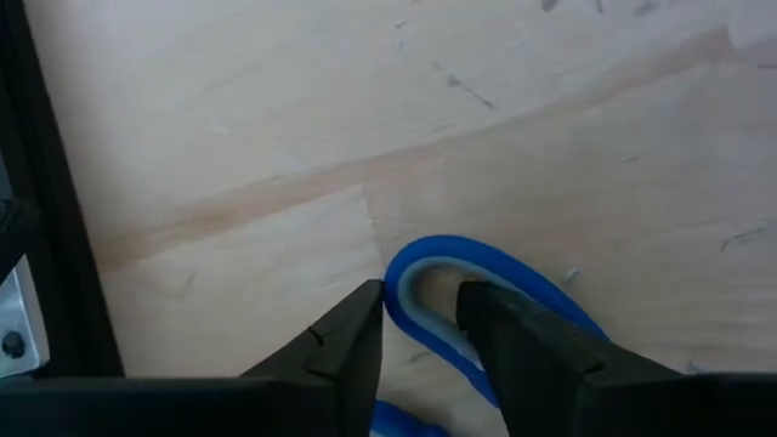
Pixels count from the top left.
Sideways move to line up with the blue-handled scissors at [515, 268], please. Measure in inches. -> Right: 0.7 in
